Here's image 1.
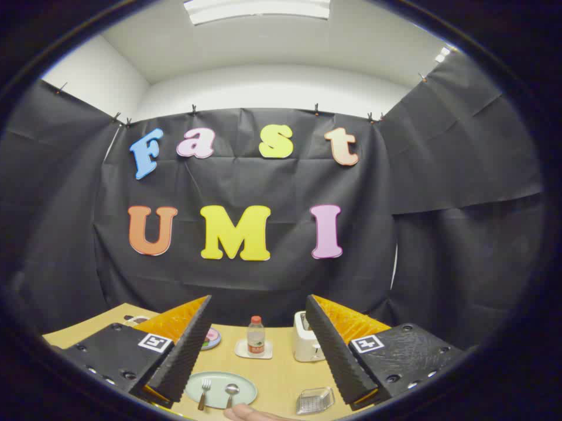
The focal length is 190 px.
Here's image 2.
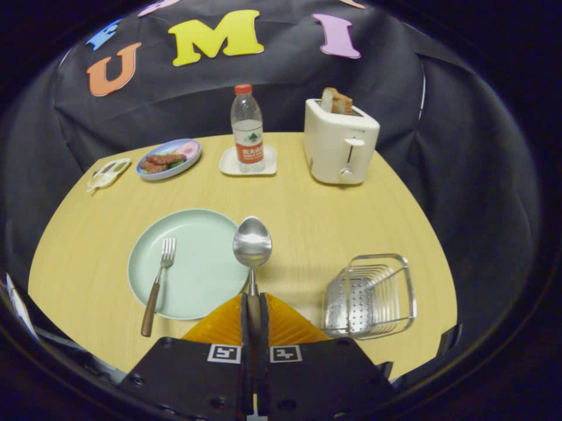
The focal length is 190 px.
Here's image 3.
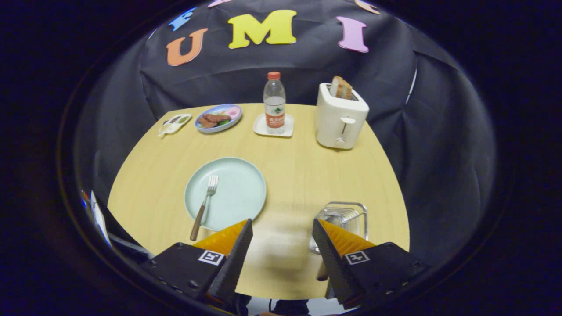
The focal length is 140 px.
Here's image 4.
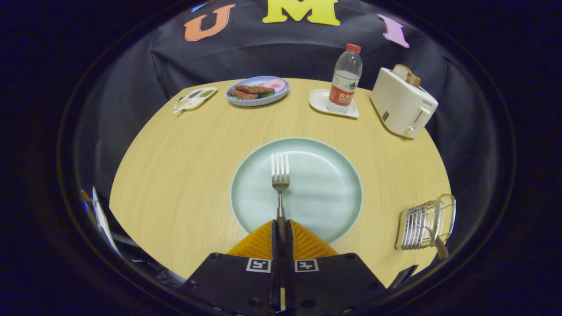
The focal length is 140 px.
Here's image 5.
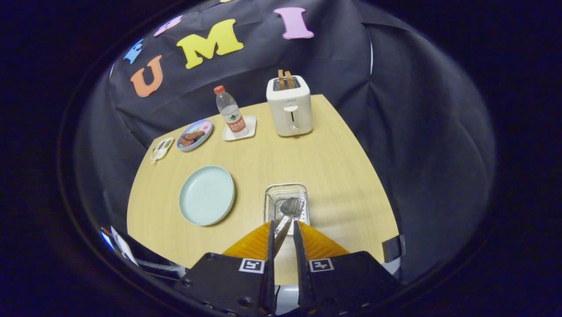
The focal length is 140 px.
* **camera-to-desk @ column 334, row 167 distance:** 14.9 inches.
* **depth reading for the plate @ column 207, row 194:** 14.5 inches.
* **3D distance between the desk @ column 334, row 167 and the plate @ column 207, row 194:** 15.0 inches.
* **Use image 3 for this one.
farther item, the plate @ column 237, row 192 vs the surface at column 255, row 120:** The surface at column 255, row 120.
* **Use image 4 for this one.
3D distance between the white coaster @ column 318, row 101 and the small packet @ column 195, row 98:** 17.9 inches.
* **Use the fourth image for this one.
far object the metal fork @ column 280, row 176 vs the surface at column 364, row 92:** The surface at column 364, row 92.
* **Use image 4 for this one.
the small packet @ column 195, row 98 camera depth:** 16.1 inches.
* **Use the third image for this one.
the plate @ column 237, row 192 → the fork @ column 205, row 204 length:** 3.5 inches.
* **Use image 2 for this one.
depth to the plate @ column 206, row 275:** 9.9 inches.
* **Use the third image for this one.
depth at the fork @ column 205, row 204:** 11.1 inches.
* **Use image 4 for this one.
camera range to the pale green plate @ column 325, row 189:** 8.9 inches.
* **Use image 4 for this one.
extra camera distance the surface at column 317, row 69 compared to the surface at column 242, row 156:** 10.6 inches.
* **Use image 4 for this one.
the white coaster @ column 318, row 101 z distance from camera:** 15.5 inches.
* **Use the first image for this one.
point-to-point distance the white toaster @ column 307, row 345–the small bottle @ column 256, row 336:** 6.5 inches.
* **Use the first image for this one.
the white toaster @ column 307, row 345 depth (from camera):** 16.7 inches.
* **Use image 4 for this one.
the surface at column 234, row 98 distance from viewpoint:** 15.2 inches.
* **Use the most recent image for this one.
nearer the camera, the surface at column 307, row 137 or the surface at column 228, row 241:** The surface at column 228, row 241.
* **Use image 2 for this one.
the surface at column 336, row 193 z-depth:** 15.9 inches.
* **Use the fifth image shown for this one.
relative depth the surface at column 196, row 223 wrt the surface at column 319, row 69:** -12.8 inches.
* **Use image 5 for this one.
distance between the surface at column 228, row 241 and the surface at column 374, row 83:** 41.5 inches.
